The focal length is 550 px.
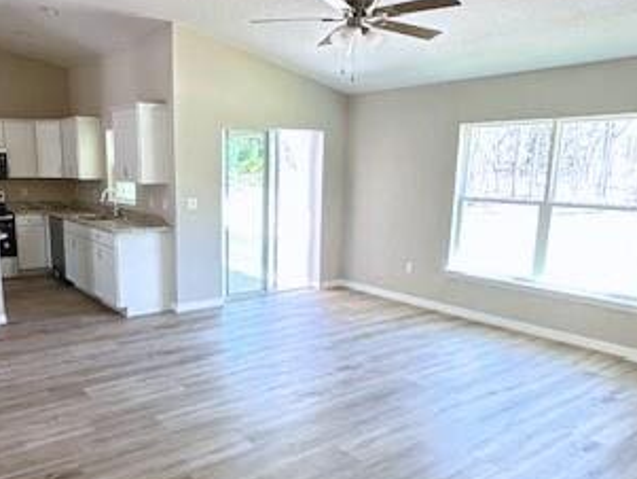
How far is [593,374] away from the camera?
4.57 m

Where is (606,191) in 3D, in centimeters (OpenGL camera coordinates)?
(242, 38, -514)

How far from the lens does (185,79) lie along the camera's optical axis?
552 centimetres

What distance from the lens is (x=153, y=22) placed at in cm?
537

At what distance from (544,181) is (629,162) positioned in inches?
27.3

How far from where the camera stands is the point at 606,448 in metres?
3.37

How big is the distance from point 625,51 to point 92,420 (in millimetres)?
4851

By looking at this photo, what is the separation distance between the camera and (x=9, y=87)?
728cm

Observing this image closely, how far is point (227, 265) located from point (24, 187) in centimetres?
350

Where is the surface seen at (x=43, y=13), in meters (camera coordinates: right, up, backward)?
(-2.87, 2.31, -5.45)

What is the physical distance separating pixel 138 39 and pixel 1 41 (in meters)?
2.41

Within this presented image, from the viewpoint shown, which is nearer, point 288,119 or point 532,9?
point 532,9

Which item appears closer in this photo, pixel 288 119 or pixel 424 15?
pixel 424 15

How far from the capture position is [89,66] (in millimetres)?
7162

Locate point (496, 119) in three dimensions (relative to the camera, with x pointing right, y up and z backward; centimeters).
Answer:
(166, 114, -571)

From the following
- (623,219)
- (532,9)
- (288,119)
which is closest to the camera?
(532,9)

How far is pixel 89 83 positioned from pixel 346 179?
369 centimetres

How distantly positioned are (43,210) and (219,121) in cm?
316

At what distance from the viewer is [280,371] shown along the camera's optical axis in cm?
421

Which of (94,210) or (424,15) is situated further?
(94,210)

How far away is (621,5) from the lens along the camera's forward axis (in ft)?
12.8

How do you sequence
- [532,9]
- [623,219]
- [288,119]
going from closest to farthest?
[532,9], [623,219], [288,119]

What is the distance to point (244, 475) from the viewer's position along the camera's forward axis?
2.75 metres
